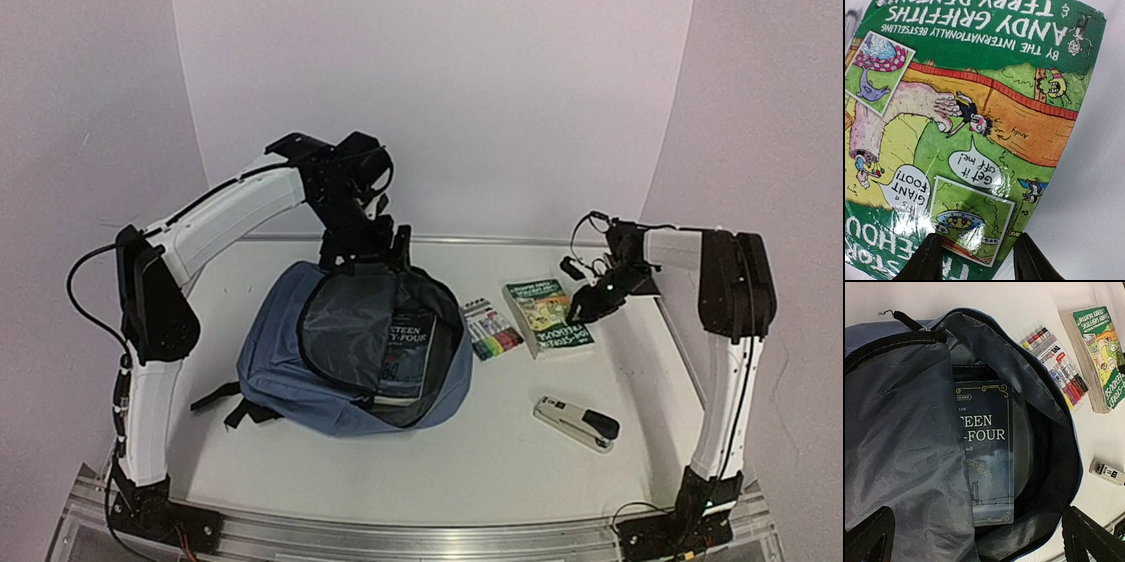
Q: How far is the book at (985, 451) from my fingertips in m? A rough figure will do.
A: 0.17m
